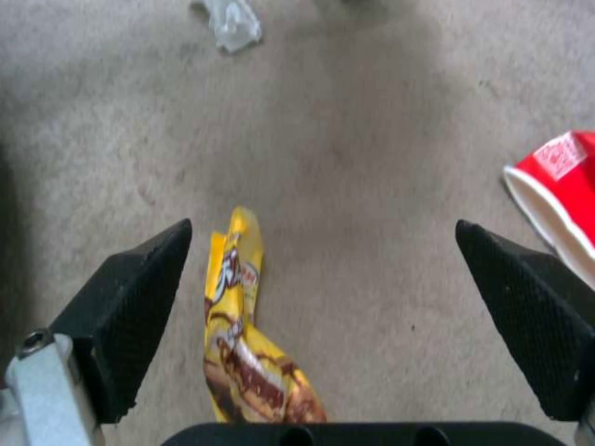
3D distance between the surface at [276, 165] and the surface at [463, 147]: 18 cm
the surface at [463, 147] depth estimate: 29 cm
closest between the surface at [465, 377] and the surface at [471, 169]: The surface at [465, 377]
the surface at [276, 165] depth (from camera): 28 cm
